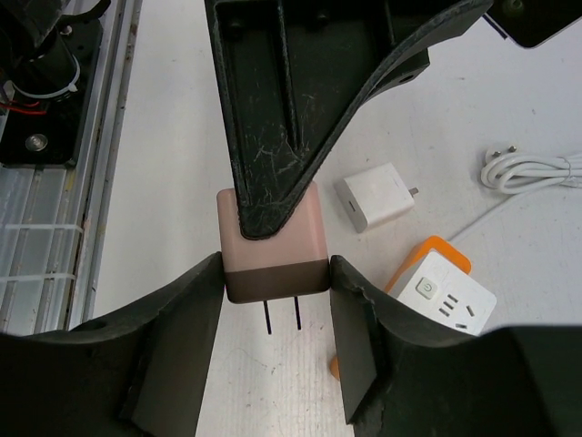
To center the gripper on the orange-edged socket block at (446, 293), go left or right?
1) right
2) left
1)
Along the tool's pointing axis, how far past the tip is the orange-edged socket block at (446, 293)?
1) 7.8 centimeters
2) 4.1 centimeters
2)
